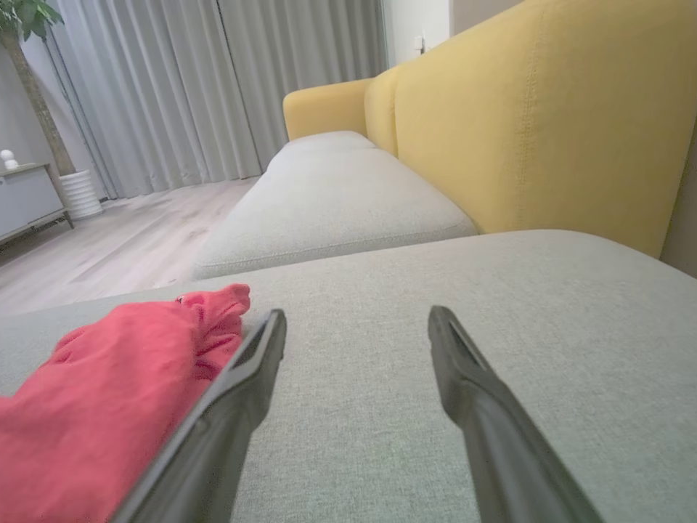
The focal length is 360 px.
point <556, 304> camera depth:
0.307 m.
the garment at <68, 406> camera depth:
0.180 m.
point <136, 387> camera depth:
0.199 m.
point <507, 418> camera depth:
0.065 m.
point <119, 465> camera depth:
0.164 m.
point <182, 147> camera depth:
3.675 m.
